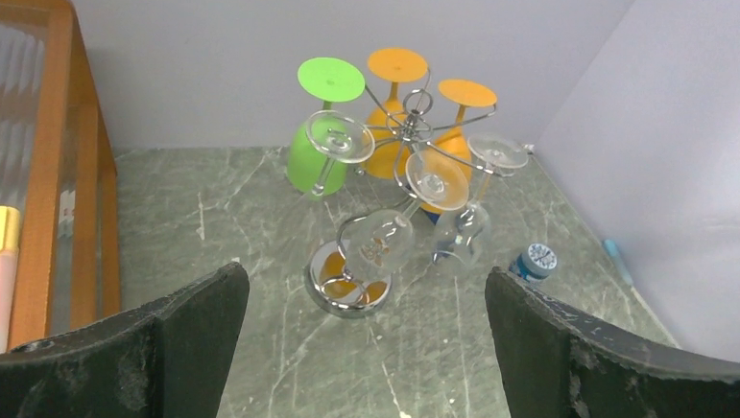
By what amount is pixel (400, 76) deeper than pixel (20, 122)? Use inches. A rough figure will do.
5 inches
Compute the depth of pixel (608, 164) in camera coordinates. Use inches. A rough figure will do.
37 inches
Say the depth of pixel (670, 220). Use inches. A rough figure will do.
33 inches
Distance of pixel (689, 46) from the lens? Use inches. A rough figure will do.
31 inches
Is pixel (384, 311) less than 60 inches from the camera? (Y/N)
Y
In this photo, does pixel (141, 346) lie less than 8 inches from the point the shot was taken from? (Y/N)
Y
